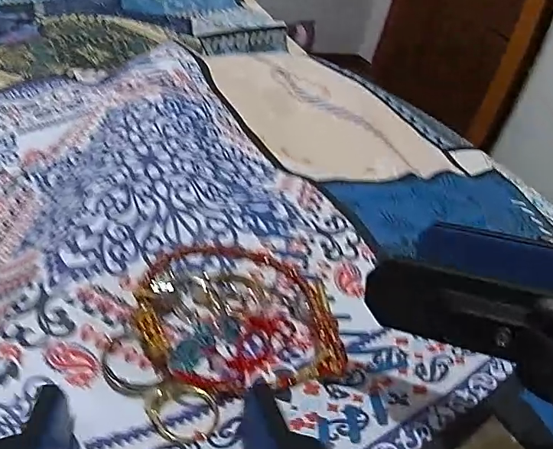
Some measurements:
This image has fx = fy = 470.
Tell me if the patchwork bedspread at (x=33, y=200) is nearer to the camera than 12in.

Yep.

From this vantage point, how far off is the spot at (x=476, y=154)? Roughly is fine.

It's roughly 15in from the lens.

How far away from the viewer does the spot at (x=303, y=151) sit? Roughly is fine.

Looks like 11in.

